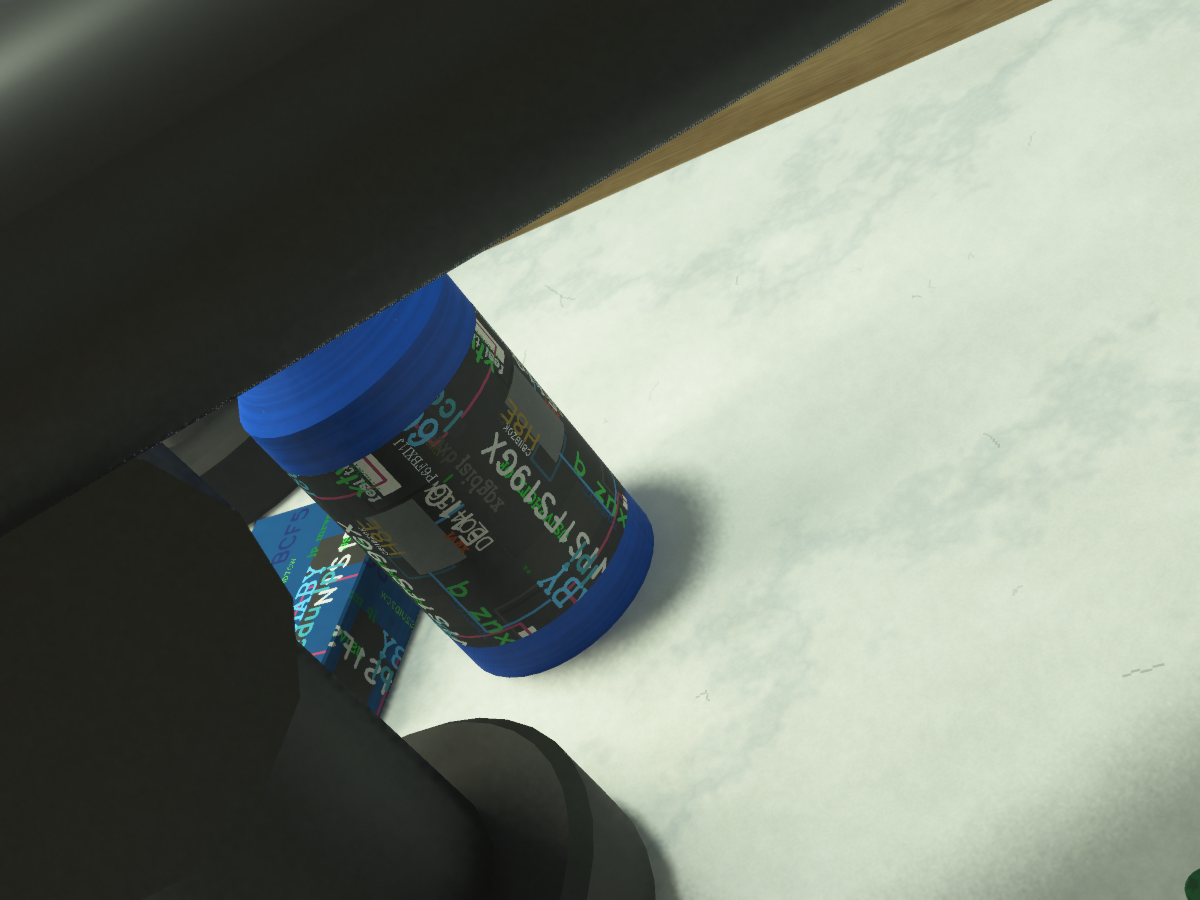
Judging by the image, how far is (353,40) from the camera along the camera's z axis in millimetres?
217

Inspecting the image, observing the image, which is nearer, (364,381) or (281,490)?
(364,381)

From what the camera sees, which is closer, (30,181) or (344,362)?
(30,181)

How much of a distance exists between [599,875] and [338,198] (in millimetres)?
193

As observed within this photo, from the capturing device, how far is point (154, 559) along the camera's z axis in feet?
0.929

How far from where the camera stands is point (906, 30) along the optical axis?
2.244m

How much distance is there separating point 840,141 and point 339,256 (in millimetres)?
382

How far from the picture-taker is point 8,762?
0.279m

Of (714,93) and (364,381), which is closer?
(714,93)

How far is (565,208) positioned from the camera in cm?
246.5

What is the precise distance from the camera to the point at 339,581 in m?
0.512

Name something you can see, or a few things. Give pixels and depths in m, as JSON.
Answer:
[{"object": "bottle", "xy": [459, 481], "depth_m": 0.430}]

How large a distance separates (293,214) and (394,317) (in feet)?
0.628

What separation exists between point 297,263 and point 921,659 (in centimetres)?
21.6

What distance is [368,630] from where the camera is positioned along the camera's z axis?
50.5 cm

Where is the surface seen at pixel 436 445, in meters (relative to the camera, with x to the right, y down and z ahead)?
(-0.042, -0.001, 0.424)

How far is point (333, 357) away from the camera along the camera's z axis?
411mm

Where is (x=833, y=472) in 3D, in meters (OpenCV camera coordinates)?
(0.066, 0.006, 0.459)
